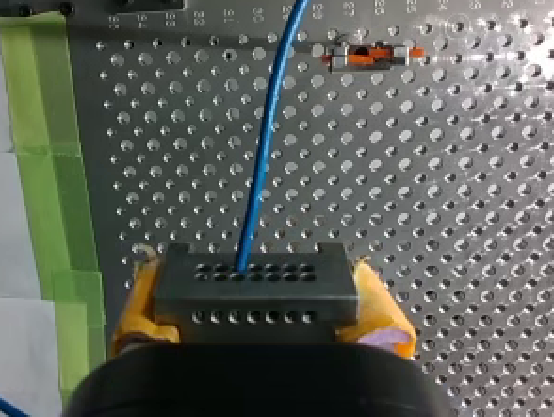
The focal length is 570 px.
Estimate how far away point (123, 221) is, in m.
0.43
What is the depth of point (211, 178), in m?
0.41
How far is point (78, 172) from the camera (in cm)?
42.5
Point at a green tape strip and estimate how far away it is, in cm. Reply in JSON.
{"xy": [36, 59], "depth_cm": 40.5}
